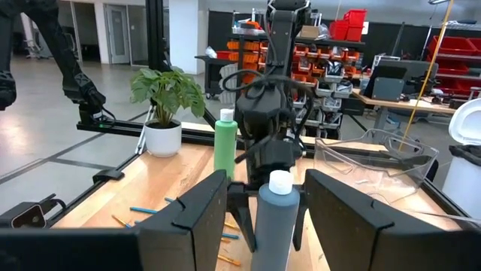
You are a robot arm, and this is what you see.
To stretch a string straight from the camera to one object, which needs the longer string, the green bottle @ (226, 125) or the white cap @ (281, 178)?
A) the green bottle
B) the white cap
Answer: A) the green bottle
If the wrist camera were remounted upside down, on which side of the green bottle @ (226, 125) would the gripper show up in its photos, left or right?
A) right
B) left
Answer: B) left
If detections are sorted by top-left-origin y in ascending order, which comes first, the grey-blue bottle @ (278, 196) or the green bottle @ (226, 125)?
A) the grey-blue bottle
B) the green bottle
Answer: B) the green bottle
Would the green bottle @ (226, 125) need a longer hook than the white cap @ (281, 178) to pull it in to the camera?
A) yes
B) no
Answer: A) yes
